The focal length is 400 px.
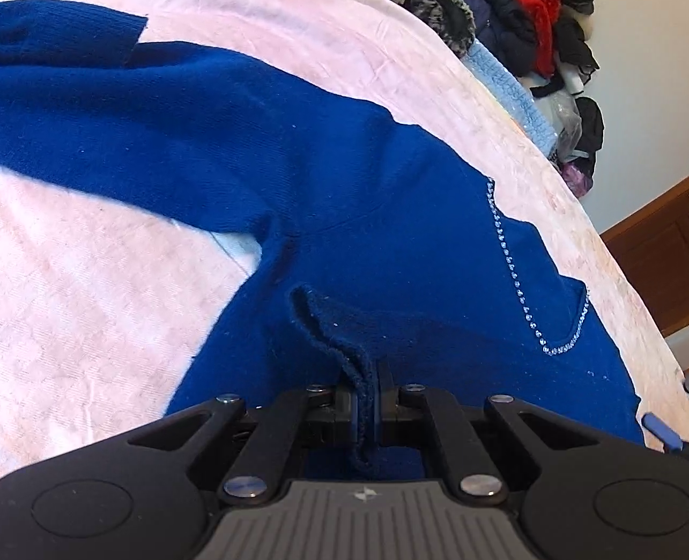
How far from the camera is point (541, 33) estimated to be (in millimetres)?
1203

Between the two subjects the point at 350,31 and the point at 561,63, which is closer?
the point at 350,31

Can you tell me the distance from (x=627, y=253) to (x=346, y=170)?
239.9 centimetres

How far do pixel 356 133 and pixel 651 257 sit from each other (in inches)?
95.90

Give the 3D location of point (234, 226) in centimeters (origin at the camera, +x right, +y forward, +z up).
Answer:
(-4.7, 16.6, 2.3)

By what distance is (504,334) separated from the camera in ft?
0.83

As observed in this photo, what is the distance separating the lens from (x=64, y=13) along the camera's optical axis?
11.4 centimetres

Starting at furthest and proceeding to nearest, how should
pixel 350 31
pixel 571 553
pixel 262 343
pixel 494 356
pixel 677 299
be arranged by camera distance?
pixel 677 299 > pixel 350 31 > pixel 494 356 > pixel 262 343 > pixel 571 553

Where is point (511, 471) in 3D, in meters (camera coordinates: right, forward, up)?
(0.034, 0.071, -0.040)

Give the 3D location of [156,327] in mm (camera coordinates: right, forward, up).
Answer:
(-67, 133, -17)

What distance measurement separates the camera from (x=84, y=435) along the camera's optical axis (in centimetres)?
10.2

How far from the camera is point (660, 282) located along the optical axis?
191.1cm

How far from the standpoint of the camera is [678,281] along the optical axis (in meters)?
1.84

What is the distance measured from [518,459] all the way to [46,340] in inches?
5.47

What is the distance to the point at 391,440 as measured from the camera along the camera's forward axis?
10.1 centimetres

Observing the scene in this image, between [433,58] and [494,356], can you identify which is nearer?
[494,356]

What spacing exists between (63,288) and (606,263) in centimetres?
66.6

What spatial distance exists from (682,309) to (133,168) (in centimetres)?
282.6

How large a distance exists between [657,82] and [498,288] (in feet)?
6.98

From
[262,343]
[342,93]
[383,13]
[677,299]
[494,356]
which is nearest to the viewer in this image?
[262,343]

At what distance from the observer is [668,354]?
60.8 cm

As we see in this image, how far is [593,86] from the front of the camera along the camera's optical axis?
5.368 feet
